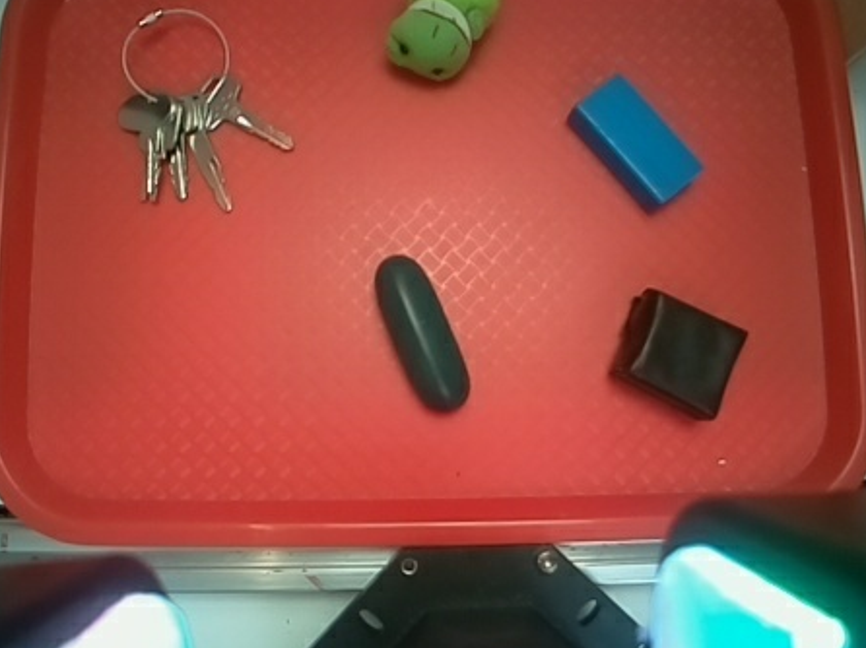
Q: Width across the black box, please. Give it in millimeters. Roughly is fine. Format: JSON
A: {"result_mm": 47}
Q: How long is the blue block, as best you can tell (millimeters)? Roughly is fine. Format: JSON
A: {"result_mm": 59}
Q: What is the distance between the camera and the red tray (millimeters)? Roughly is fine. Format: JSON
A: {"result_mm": 278}
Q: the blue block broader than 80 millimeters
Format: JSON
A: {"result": false}
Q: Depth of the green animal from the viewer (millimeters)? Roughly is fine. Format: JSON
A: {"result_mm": 268}
